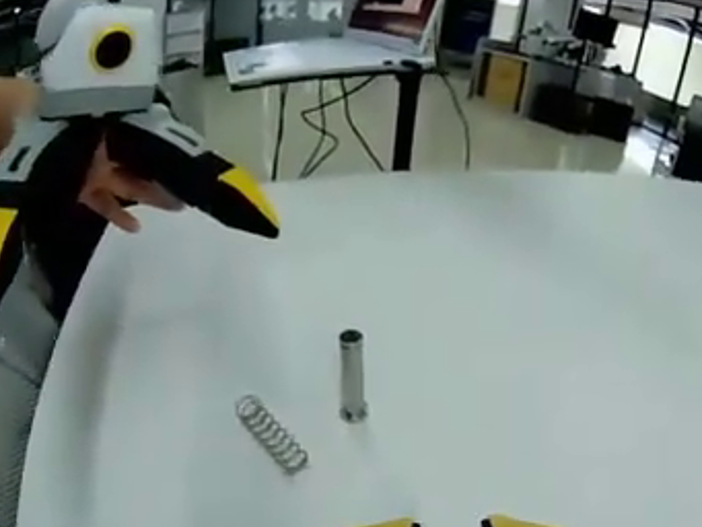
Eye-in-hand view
the spot at [624, 106] to the spot at [108, 517] depth separation (centimetres): 388
line length the spot at [565, 153] to the spot at [108, 517] (centimetres): 404
nearer the camera, the spot at [124, 336] or the spot at [565, 153]: spot at [124, 336]
depth reading for the spot at [583, 484] (centimetres): 19
